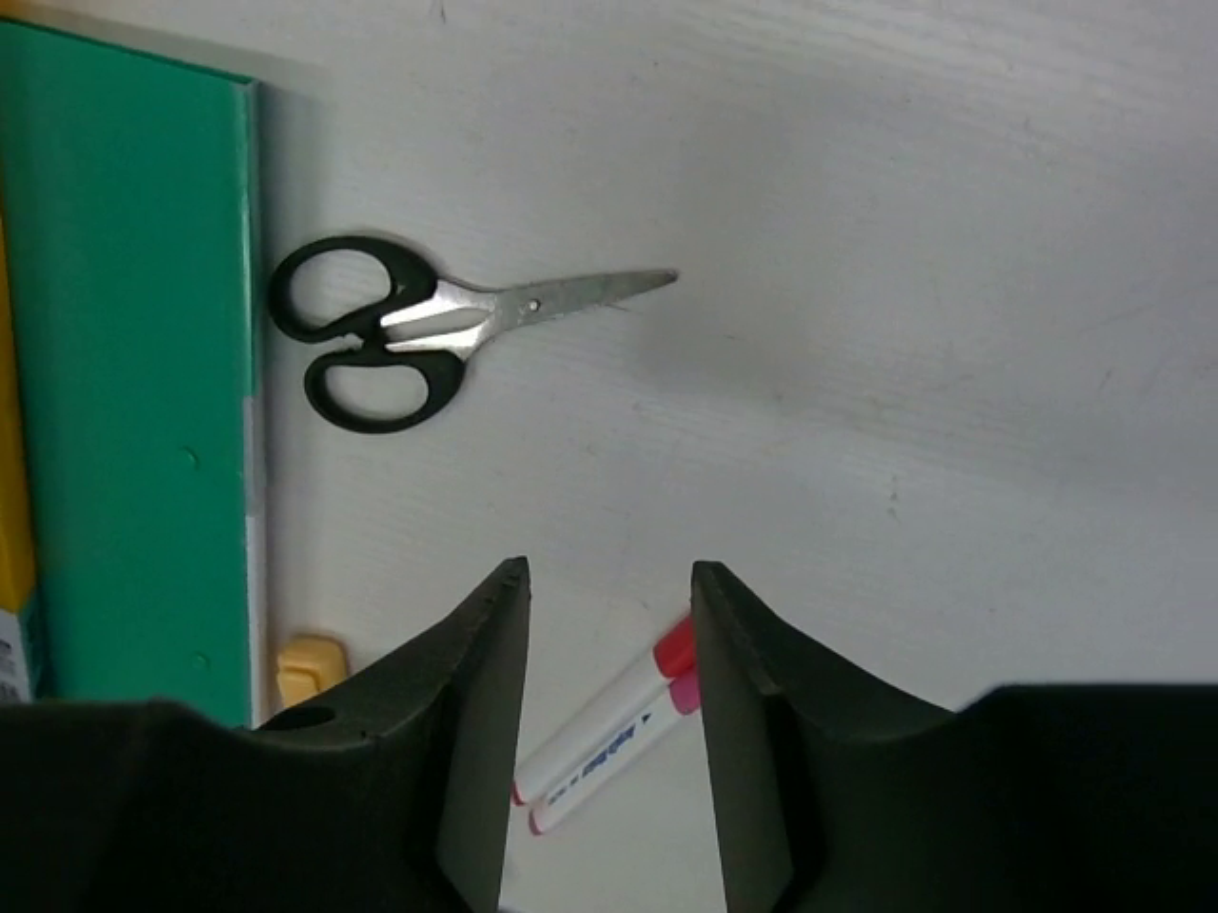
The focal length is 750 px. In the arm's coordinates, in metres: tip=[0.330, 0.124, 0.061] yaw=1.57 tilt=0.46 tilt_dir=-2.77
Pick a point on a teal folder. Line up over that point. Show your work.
Teal folder: at (124, 381)
Where the gripper would land: (657, 438)
Offset right in the image ≈ -0.165 m
Offset up in the image ≈ 0.013 m
Image right, in the arm's axes = (cos(yaw), sin(yaw)) = (cos(1.57), sin(1.57)) = (0.001, 1.000)
Image up, in the arm's axes = (-sin(yaw), cos(yaw)) = (-1.000, 0.001)
Move = offset right × image right + offset up × image up = -0.165 × (0.001, 1.000) + 0.013 × (-1.000, 0.001) = (-0.013, -0.165) m
Target = tip + move = (0.330, 0.124) + (-0.013, -0.165) = (0.317, -0.041) m
Distance to move = √((-0.013)² + (-0.165)²) = 0.166 m
Lined up before the move (within 0.02 m)? 0.166 ≥ 0.02, so no
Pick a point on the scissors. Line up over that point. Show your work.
Scissors: at (408, 339)
Where the gripper would land: (657, 438)
Offset right in the image ≈ -0.072 m
Offset up in the image ≈ 0.027 m
Image right, in the arm's axes = (cos(yaw), sin(yaw)) = (cos(1.57), sin(1.57)) = (0.001, 1.000)
Image up, in the arm's axes = (-sin(yaw), cos(yaw)) = (-1.000, 0.001)
Move = offset right × image right + offset up × image up = -0.072 × (0.001, 1.000) + 0.027 × (-1.000, 0.001) = (-0.027, -0.072) m
Target = tip + move = (0.330, 0.124) + (-0.027, -0.072) = (0.303, 0.052) m
Distance to move = √((-0.027)² + (-0.072)²) = 0.077 m
Lined up before the move (within 0.02 m)? 0.077 ≥ 0.02, so no
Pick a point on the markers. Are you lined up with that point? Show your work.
Markers: at (608, 735)
Where the gripper would land: (657, 438)
Offset right in the image ≈ -0.016 m
Offset up in the image ≈ -0.112 m
Image right, in the arm's axes = (cos(yaw), sin(yaw)) = (cos(1.57), sin(1.57)) = (0.001, 1.000)
Image up, in the arm's axes = (-sin(yaw), cos(yaw)) = (-1.000, 0.001)
Move = offset right × image right + offset up × image up = -0.016 × (0.001, 1.000) + (-0.112) × (-1.000, 0.001) = (0.112, -0.016) m
Target = tip + move = (0.330, 0.124) + (0.112, -0.016) = (0.442, 0.108) m
Distance to move = √(0.112² + (-0.016)²) = 0.113 m
Lined up (within 0.02 m)? 0.113 ≥ 0.02, so no
